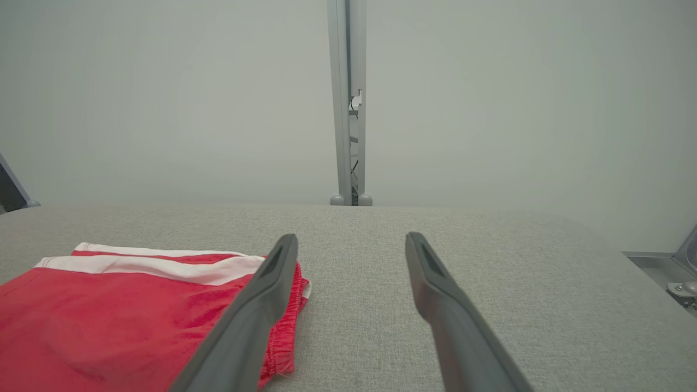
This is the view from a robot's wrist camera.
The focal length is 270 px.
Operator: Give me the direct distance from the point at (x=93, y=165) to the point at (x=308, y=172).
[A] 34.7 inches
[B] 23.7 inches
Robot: B
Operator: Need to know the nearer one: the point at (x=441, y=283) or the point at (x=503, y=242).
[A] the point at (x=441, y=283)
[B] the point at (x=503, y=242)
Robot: A
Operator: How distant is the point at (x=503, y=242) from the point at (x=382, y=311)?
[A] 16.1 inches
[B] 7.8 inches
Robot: B
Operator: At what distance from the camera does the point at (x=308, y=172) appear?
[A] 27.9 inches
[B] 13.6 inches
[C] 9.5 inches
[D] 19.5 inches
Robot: A
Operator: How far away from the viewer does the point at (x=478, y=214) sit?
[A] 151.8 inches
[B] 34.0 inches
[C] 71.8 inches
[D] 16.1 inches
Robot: D
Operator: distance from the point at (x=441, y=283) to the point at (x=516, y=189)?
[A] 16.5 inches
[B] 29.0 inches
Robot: B
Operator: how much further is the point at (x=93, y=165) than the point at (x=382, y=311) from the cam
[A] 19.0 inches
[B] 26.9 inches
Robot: A
